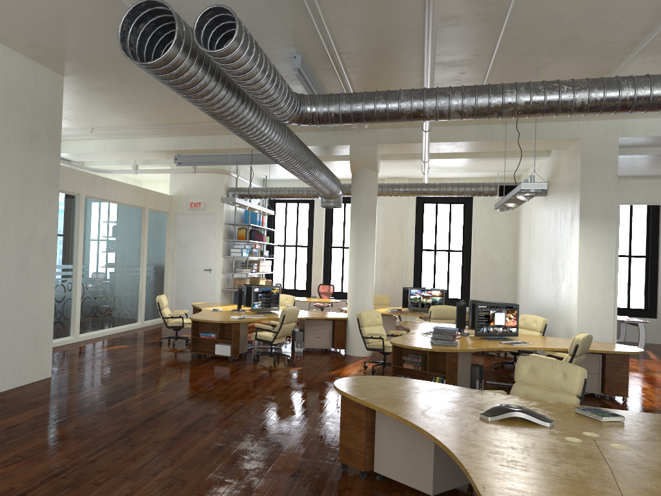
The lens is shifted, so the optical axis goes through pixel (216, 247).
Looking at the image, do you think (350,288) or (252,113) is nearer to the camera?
(252,113)

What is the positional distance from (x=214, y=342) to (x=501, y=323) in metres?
4.79

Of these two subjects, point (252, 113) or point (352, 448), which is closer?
point (352, 448)

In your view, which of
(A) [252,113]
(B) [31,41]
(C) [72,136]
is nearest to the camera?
(A) [252,113]

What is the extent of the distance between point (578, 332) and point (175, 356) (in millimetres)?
6993

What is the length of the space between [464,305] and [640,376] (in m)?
3.94

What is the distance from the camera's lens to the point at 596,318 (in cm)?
971

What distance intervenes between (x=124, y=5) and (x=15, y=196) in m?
2.97

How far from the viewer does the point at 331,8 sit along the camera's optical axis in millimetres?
5841

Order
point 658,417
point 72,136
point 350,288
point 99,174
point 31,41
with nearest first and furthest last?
point 658,417 → point 31,41 → point 350,288 → point 72,136 → point 99,174

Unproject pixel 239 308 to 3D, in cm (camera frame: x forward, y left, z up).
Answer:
(1164, -48, -123)

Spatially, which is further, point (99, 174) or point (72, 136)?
point (99, 174)

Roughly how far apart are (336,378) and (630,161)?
31.9 ft

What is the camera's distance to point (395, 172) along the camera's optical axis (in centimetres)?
1617

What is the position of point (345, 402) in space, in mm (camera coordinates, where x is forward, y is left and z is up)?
(5071, -1142, -1369)

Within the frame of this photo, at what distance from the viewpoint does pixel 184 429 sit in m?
6.11

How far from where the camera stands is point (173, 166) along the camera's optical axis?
630 inches

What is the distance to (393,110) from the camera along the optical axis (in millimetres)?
6026

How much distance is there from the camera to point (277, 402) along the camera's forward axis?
7.42 m

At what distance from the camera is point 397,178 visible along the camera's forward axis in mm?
17255

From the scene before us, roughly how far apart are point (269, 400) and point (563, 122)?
7.21 m

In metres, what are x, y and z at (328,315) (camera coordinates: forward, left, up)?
(11.76, -2.30, -1.39)

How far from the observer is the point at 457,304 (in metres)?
9.05
